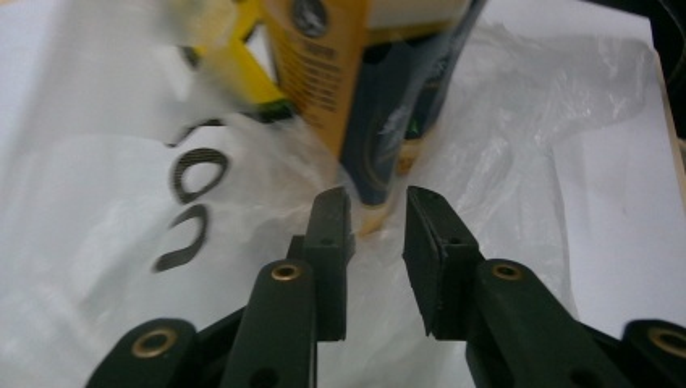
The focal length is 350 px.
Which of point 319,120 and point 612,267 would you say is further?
point 612,267

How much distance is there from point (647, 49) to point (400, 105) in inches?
16.31

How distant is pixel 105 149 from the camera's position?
196mm

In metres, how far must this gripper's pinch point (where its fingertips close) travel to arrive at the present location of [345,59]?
0.04

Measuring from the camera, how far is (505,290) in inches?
2.47

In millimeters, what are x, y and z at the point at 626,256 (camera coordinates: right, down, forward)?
(162, 35, 198)

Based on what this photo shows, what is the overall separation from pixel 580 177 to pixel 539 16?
0.779 ft

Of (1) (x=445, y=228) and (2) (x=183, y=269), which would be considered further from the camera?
(2) (x=183, y=269)

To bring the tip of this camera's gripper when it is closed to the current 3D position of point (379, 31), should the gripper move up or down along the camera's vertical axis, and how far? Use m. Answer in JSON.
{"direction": "up", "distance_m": 0.041}

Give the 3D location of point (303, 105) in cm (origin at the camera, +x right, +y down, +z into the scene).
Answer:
(-1.3, -2.8, 11.2)

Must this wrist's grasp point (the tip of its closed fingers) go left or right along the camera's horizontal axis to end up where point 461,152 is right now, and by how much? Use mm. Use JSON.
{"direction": "right", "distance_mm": 67}

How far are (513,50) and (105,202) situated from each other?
13.39 inches

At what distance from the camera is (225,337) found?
0.214 ft

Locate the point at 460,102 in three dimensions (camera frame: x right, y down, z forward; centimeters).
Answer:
(8.6, -6.8, 25.9)

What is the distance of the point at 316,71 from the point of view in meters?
0.10

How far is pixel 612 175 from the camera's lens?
23.8 cm

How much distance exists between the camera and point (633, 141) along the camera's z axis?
0.865 feet

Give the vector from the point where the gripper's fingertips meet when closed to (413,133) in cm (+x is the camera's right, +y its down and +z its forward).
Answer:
(2.5, -3.2, 6.2)

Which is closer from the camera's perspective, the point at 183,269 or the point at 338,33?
the point at 338,33

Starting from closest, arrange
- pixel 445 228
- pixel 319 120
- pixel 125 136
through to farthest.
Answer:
pixel 445 228 < pixel 319 120 < pixel 125 136

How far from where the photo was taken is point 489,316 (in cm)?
6.1

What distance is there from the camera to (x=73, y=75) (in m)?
0.23

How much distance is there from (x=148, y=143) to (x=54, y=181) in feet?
0.16

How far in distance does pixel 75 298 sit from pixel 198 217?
0.06 metres

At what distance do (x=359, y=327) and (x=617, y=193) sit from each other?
0.641 ft

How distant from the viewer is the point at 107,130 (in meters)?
0.20

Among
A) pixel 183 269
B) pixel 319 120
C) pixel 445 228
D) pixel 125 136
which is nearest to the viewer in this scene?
pixel 445 228
